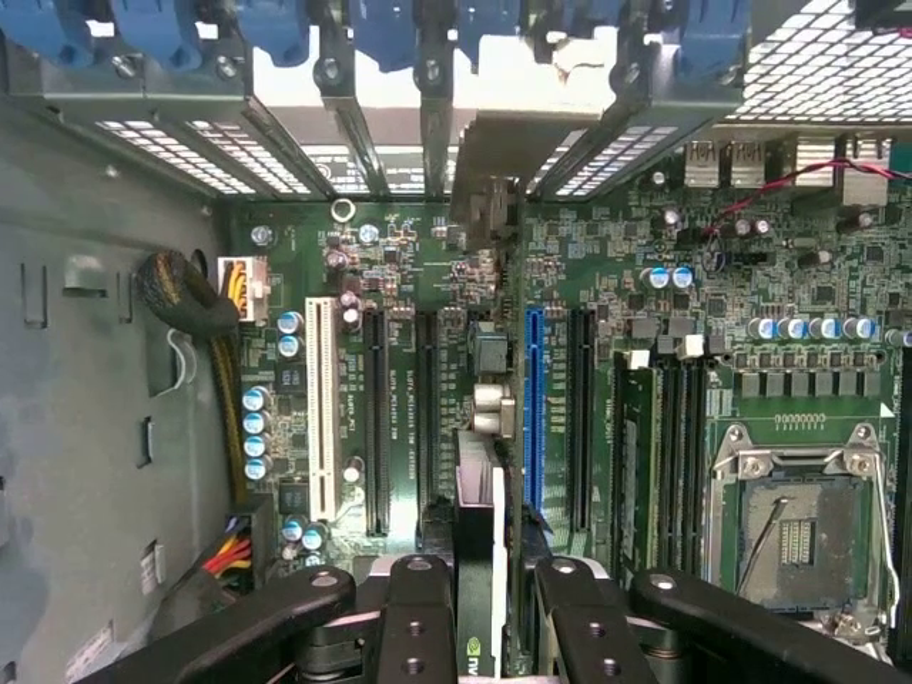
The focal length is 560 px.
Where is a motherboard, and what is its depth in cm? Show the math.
Position in the image: (681, 385)
Edges: (244, 383), (900, 411)
Size in the image = sqrt((900 - 244)^2 + (411 - 383)^2) = 657 px
Physical size ≈ 27.4 cm
Distance from the camera = focal length * physical size / size in the image = 560 * 27.4 / 657 = 23.4 cm
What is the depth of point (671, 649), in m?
0.093
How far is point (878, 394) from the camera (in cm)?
22.8
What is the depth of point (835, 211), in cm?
22.6
